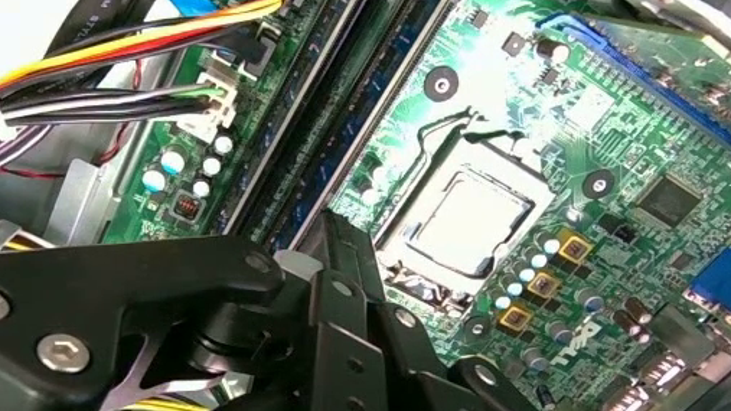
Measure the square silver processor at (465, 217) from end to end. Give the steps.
True span ~ 5.5 cm
Edges: (420, 276), (511, 158)
Apparent span = sqrt((511 - 420)**2 + (276 - 158)**2) = 149 px
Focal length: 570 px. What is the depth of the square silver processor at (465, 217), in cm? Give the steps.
Distance from the camera = focal length * true span / apparent span = 570 * 5.5 / 149 = 21.0 cm
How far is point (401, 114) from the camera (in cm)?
19.7
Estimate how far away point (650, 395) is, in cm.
26.2
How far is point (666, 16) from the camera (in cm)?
13.7
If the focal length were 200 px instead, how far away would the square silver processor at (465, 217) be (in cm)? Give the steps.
Distance from the camera = focal length * true span / apparent span = 200 * 5.5 / 149 = 7.4 cm
